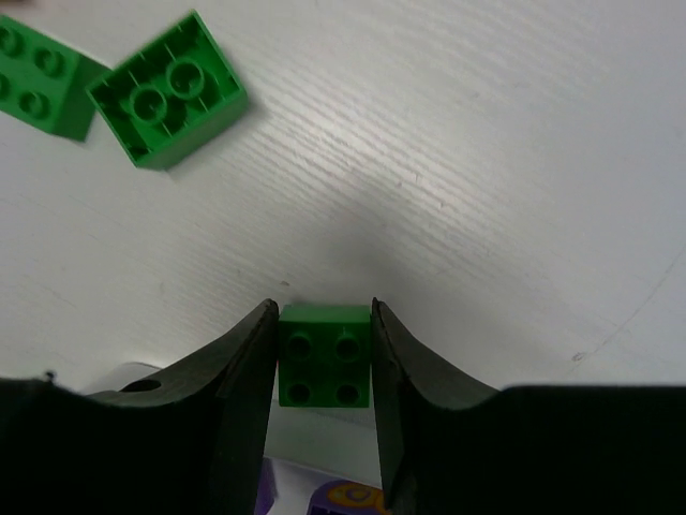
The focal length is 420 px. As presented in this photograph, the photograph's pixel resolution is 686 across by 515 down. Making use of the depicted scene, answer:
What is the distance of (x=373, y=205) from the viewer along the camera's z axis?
0.544ft

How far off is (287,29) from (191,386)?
139 millimetres

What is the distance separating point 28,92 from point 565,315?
8.54 inches

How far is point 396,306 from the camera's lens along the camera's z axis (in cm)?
17.1

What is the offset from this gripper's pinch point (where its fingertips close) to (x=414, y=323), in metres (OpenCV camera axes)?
(0.035, 0.008, 0.022)

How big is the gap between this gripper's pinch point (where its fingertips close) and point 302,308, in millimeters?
10

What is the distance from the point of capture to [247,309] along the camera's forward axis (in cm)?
17.4

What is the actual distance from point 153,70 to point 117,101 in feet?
0.056

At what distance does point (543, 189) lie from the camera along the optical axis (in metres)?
0.162

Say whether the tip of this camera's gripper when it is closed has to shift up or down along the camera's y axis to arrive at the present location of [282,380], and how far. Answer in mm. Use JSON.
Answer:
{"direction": "down", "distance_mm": 22}

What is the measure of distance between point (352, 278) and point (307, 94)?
7.4 centimetres

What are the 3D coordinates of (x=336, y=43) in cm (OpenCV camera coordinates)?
(-0.3, -8.4, 15.8)

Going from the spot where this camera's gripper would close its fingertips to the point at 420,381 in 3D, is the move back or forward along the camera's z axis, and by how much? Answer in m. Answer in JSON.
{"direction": "back", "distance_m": 0.070}

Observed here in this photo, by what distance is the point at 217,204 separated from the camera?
0.169 meters

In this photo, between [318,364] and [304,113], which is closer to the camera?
[318,364]

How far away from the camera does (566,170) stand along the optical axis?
160mm

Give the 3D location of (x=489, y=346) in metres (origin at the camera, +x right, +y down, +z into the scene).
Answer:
(0.060, 0.034, 0.171)

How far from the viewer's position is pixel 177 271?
0.570ft

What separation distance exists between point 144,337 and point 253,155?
9.0 centimetres

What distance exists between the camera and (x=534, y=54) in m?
0.155

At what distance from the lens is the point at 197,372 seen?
0.274 feet

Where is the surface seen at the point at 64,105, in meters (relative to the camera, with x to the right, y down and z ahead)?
(-0.101, -0.057, 0.150)

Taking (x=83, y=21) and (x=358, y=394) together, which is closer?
(x=358, y=394)

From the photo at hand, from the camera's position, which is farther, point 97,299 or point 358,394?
point 97,299
